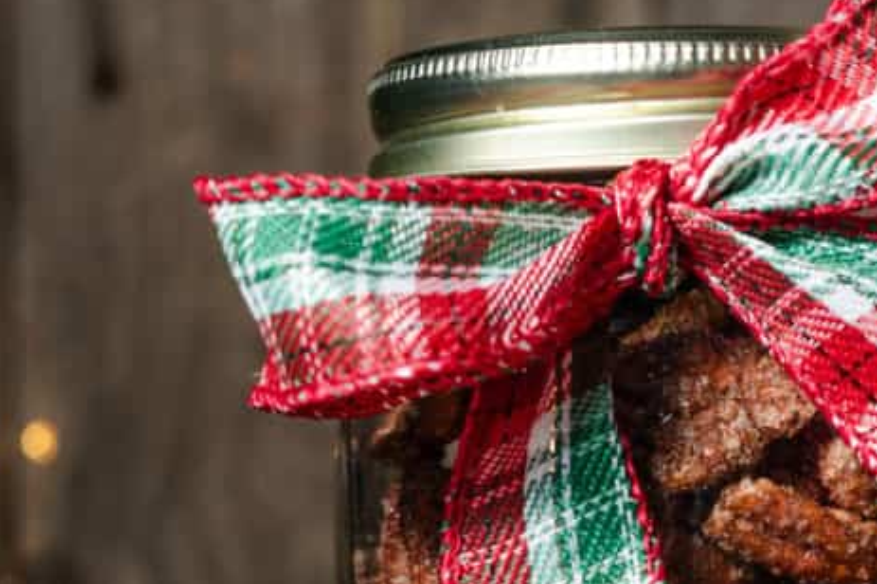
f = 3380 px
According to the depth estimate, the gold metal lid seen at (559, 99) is 54.6 centimeters from the camera.
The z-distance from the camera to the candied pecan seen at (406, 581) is 55.4 centimeters.
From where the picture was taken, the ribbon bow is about 53.5 centimeters away.
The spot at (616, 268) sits 53.6 centimeters from the camera.
